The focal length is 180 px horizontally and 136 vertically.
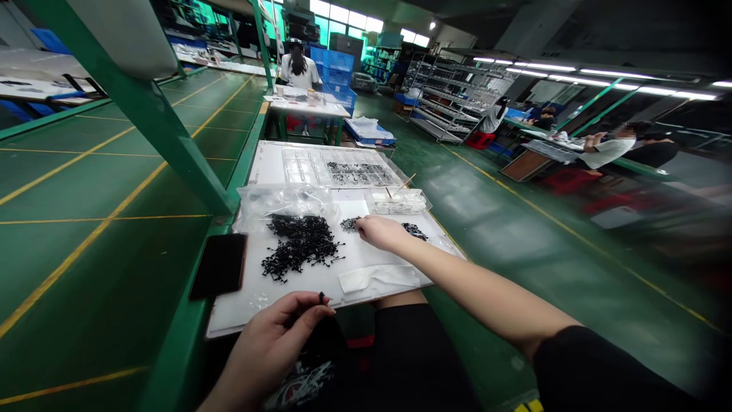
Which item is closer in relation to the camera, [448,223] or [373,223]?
[373,223]

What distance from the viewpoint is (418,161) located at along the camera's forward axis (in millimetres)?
2849

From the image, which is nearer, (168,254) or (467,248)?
(168,254)

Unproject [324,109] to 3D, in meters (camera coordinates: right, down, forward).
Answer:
(-0.317, -1.054, 1.457)

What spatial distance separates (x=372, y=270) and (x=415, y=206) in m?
0.31

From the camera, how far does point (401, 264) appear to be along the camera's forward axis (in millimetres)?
451

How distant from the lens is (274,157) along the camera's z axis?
2.439 feet

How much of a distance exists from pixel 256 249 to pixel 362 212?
32.5 centimetres

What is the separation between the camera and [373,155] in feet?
3.19

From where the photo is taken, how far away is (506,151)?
13.030 ft

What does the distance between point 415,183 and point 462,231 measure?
3.079 ft

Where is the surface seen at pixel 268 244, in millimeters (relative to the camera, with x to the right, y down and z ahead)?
(-226, 123, 423)

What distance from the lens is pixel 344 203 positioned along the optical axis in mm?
607

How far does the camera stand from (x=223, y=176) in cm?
60.0

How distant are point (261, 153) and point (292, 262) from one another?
25.32 inches

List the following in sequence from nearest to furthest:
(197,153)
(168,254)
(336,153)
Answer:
(197,153) → (168,254) → (336,153)

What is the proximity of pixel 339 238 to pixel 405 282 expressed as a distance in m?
0.21

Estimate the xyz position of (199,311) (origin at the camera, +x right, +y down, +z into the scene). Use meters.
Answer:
(-0.289, 0.247, 0.311)

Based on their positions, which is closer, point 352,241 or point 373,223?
point 373,223

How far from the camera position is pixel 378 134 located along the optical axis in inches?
63.01

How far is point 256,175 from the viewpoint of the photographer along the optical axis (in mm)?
638

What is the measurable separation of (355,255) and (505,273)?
71.50 inches

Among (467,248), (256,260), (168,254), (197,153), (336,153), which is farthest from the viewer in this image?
(467,248)
